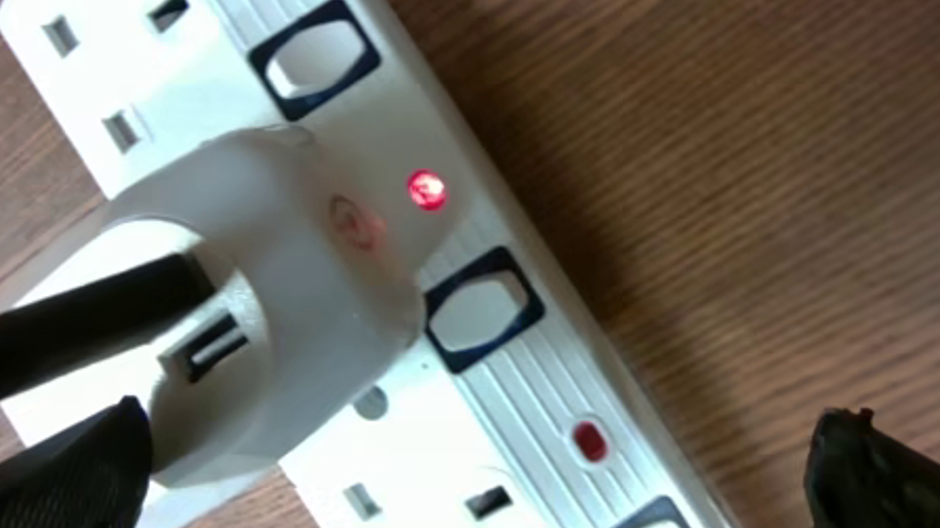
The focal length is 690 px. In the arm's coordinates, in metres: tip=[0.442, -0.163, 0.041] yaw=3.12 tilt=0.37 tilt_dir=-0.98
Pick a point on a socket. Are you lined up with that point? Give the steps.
Socket: at (541, 394)
Spot straight below the gripper: (514, 368)
Error right in the image ≈ 0.004 m
Error up in the image ≈ -0.005 m
Image right, in the arm's axes = (cos(yaw), sin(yaw)) = (cos(3.12), sin(3.12)) = (-1.000, 0.022)
Image up, in the arm's axes = (-sin(yaw), cos(yaw)) = (-0.022, -1.000)
Move = error right × image right + error up × image up = 0.004 × (-1.000, 0.022) + (-0.005) × (-0.022, -1.000) = (-0.004, 0.005) m
Target = tip + move = (0.442, -0.163) + (-0.004, 0.005) = (0.438, -0.158) m
Distance to move = √((-0.004)² + 0.005²) = 0.006 m
Lined up (within 0.02 m)? 0.006 < 0.02, so yes
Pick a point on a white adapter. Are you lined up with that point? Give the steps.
White adapter: at (268, 266)
Spot straight below the gripper: (514, 368)
Error right in the image ≈ -0.028 m
Error up in the image ≈ 0.025 m
Image right, in the arm's axes = (cos(yaw), sin(yaw)) = (cos(3.12), sin(3.12)) = (-1.000, 0.022)
Image up, in the arm's axes = (-sin(yaw), cos(yaw)) = (-0.022, -1.000)
Move = error right × image right + error up × image up = -0.028 × (-1.000, 0.022) + 0.025 × (-0.022, -1.000) = (0.027, -0.026) m
Target = tip + move = (0.442, -0.163) + (0.027, -0.026) = (0.469, -0.189) m
Distance to move = √(0.027² + (-0.026)²) = 0.037 m
Lined up (within 0.02 m)? 0.037 ≥ 0.02, so no
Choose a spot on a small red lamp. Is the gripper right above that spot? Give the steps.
Small red lamp: at (427, 190)
Spot straight below the gripper: (514, 368)
Error right in the image ≈ -0.017 m
Error up in the image ≈ 0.032 m
Image right, in the arm's axes = (cos(yaw), sin(yaw)) = (cos(3.12), sin(3.12)) = (-1.000, 0.022)
Image up, in the arm's axes = (-sin(yaw), cos(yaw)) = (-0.022, -1.000)
Move = error right × image right + error up × image up = -0.017 × (-1.000, 0.022) + 0.032 × (-0.022, -1.000) = (0.016, -0.032) m
Target = tip + move = (0.442, -0.163) + (0.016, -0.032) = (0.458, -0.195) m
Distance to move = √(0.016² + (-0.032)²) = 0.036 m
Lined up (within 0.02 m)? 0.036 ≥ 0.02, so no
